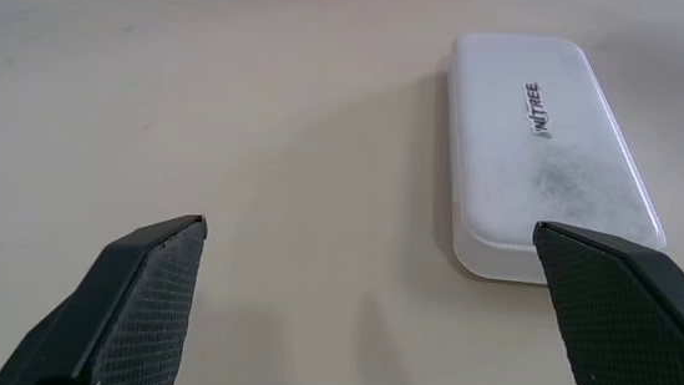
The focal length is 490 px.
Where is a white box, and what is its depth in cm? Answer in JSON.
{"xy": [538, 145], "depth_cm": 20.2}
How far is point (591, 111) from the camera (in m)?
0.22
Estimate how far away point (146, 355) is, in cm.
7.1
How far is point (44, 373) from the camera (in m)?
0.06
